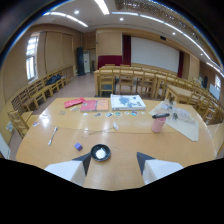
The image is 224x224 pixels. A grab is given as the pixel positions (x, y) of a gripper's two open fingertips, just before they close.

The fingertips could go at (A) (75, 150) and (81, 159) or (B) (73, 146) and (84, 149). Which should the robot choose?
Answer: B

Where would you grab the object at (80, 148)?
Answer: [[73, 145], [84, 150]]

